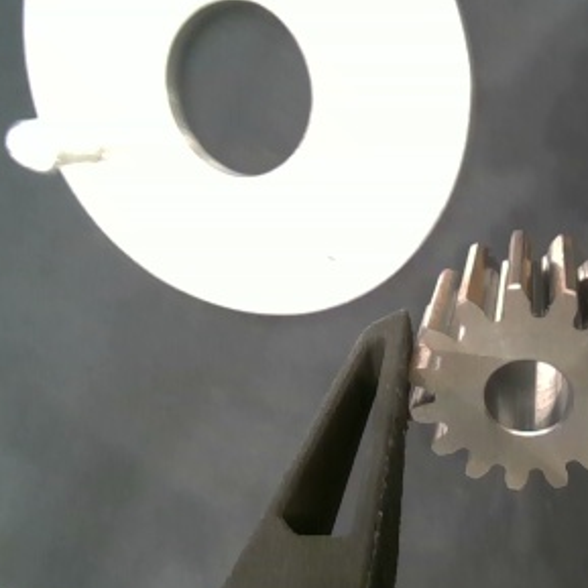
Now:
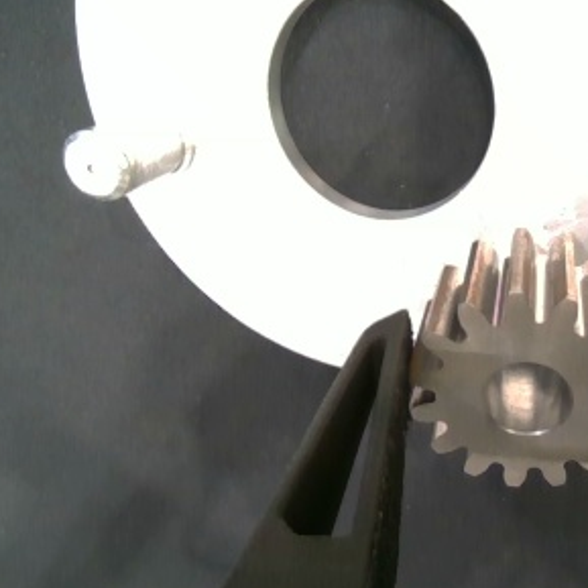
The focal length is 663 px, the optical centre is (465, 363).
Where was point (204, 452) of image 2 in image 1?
[160, 413]
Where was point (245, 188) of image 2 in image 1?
[160, 172]
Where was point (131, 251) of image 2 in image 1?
[91, 240]
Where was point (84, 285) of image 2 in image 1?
[61, 274]
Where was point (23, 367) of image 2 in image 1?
[21, 352]
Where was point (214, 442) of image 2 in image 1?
[167, 402]
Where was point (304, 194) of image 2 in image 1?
[201, 170]
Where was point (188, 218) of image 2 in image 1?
[123, 202]
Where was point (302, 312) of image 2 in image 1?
[211, 267]
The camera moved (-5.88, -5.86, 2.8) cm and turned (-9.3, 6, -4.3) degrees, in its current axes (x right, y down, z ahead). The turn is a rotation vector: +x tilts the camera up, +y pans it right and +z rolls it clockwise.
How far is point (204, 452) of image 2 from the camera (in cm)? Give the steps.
Same point in image 1: (160, 413)
Lens distortion: small
Corrected for the turn = (160, 413) rotated by (9.3, -6, 4.3) degrees = (71, 278)
Shift in y = 278 - 452 = -174 px
Pixels from centre = 278 - 363 = -85 px
Depth = (focal length * move down - pixels from centre * move ahead) / shift = (663 * (-5.86) - (-85) * 2.8) / (-174) = (-3885.18 - (-238)) / (-174) = -3647.18 / (-174) = 21.0 cm
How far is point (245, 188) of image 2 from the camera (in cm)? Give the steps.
Same point in image 1: (160, 172)
Lens distortion: small
Corrected for the turn = (160, 172) rotated by (9.3, -6, 4.3) degrees = (68, 4)
Shift in y = 4 - 188 = -184 px
Pixels from centre = 4 - 363 = -359 px
Depth = (focal length * move down - pixels from centre * move ahead) / shift = (663 * (-5.86) - (-359) * 2.8) / (-184) = (-3885.18 - (-1005.2)) / (-184) = -2879.98 / (-184) = 15.7 cm
